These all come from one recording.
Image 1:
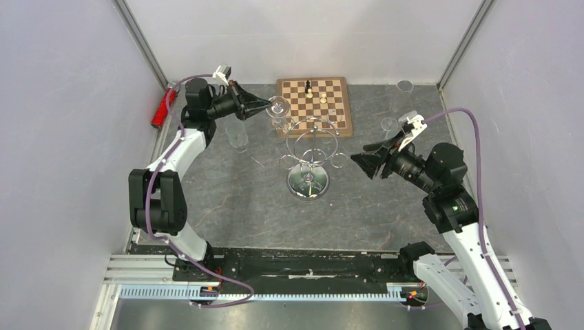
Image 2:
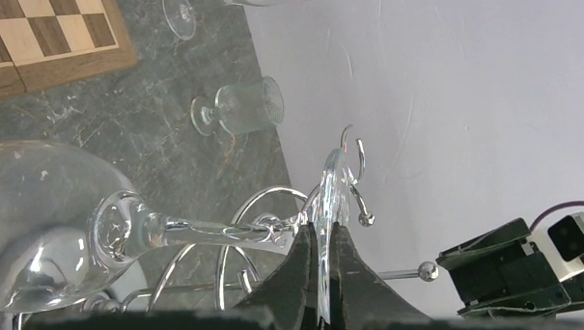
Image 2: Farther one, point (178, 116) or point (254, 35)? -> Point (254, 35)
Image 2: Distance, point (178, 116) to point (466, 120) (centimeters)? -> 53.7 cm
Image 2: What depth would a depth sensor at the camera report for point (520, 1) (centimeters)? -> 69.1 cm
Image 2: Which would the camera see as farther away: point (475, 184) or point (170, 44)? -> Point (475, 184)
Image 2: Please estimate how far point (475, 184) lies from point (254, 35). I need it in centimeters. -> 53.3 cm
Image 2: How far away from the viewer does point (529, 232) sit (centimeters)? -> 42.4 cm
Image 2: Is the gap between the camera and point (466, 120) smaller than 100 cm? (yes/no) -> Yes
